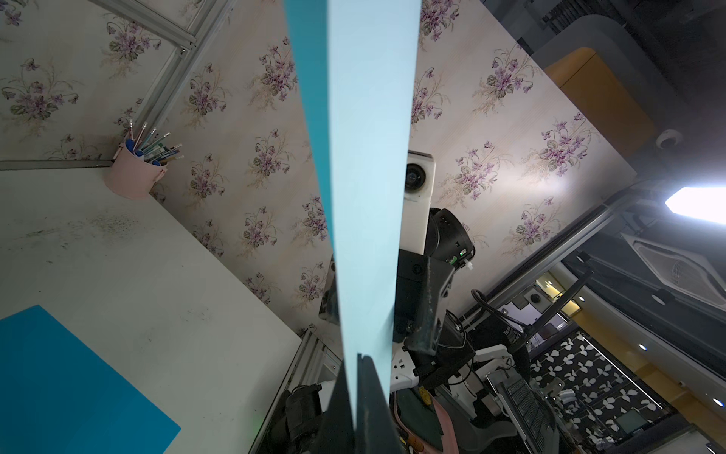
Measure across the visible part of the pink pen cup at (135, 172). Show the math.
True span ~ 11.5 cm
Opposite edges: (123, 197), (142, 158)
Span in the image = sqrt((142 - 123)**2 + (197 - 158)**2) = 43 px
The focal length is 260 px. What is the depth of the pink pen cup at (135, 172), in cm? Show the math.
Depth = focal length * true span / span in the image = 260 * 11.5 / 43 = 69.5 cm
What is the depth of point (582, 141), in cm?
62.6
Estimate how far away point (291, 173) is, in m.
0.742
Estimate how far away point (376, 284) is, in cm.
9.1
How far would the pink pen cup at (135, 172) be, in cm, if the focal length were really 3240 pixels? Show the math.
Depth = focal length * true span / span in the image = 3240 * 11.5 / 43 = 866.5 cm
